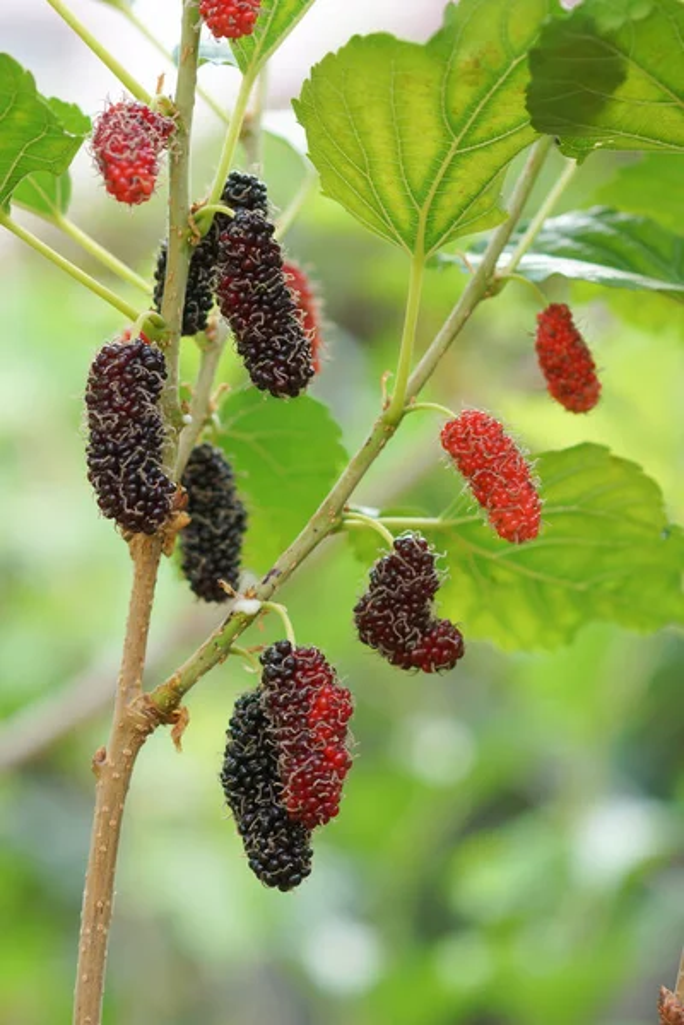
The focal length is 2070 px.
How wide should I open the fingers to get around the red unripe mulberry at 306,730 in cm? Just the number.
1.0

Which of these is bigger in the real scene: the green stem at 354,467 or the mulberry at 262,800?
green stem

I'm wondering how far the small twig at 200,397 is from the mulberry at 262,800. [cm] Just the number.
6.3

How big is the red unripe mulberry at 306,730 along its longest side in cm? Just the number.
2.4

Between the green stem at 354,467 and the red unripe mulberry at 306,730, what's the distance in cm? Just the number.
3.8

